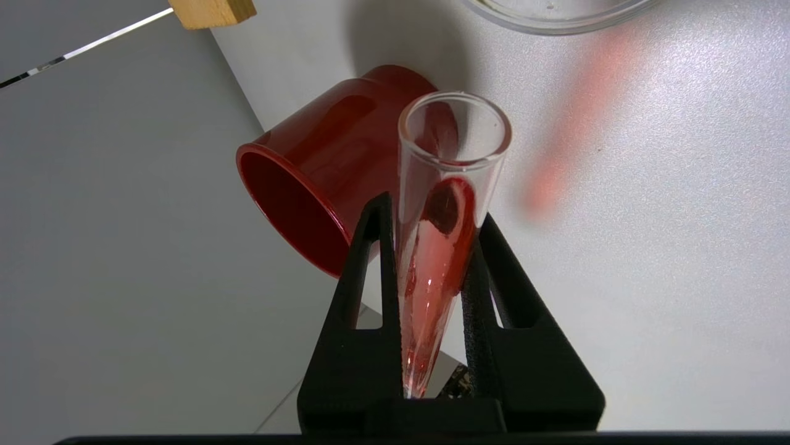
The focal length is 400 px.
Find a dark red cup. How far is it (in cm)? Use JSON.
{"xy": [319, 164], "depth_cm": 16.1}
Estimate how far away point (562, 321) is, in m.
0.265
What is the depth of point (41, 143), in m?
0.268
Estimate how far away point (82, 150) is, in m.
0.285
